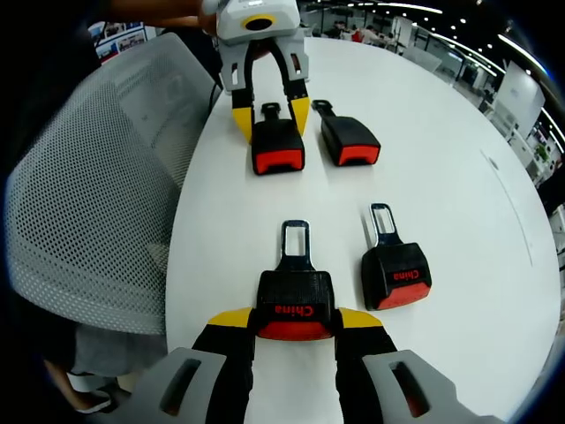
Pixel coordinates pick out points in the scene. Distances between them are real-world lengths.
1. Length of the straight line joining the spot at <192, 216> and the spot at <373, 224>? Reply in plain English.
Measured point to point, the spot at <192, 216> and the spot at <373, 224> are 17.0 cm apart.
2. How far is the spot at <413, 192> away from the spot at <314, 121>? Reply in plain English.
The vector from the spot at <413, 192> to the spot at <314, 121> has a length of 16.2 cm.
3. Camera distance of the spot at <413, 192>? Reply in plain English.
The photo places the spot at <413, 192> at a depth of 18.0 cm.
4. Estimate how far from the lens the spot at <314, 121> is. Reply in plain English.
From where the picture was taken, the spot at <314, 121> is about 23.9 cm away.
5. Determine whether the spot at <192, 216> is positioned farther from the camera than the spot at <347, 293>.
yes
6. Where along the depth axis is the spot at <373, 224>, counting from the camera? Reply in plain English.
The depth at the spot at <373, 224> is 15.2 cm.
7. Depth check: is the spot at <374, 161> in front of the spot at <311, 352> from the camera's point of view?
no
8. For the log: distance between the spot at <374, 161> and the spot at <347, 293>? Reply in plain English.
A string stretched from the spot at <374, 161> to the spot at <347, 293> would measure 14.2 cm.
